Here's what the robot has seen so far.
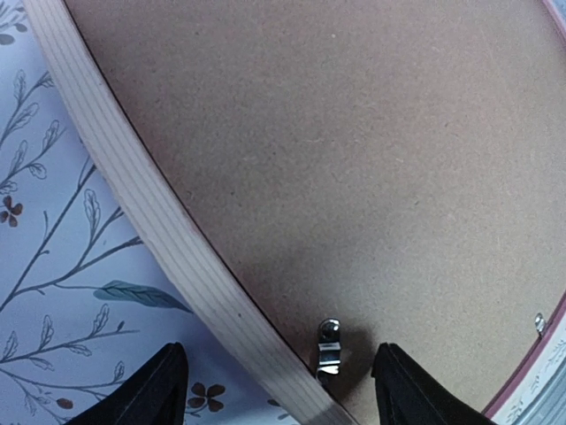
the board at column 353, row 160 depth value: 4.0 inches
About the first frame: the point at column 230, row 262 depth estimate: 3.6 inches
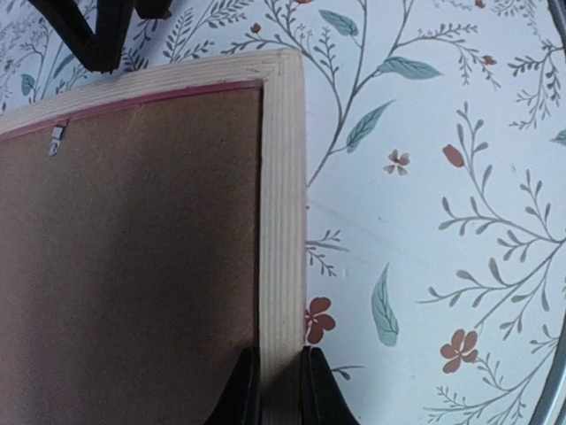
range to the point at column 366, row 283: 4.2 inches
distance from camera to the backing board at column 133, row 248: 4.3 inches
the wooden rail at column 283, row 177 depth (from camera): 4.2 inches
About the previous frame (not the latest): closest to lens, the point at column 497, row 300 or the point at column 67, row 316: The point at column 67, row 316
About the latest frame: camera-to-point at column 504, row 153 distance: 4.1 inches
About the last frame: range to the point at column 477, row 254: 4.0 inches
